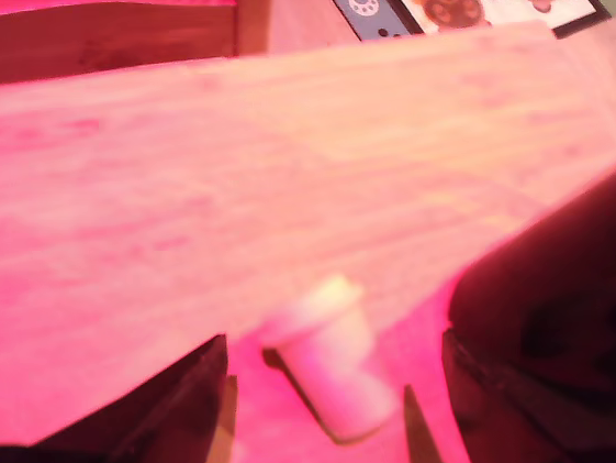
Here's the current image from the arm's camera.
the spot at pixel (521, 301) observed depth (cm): 15
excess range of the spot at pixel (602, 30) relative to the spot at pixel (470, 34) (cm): 117
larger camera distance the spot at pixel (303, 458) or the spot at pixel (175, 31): spot at pixel (175, 31)
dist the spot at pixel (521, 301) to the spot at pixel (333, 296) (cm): 6
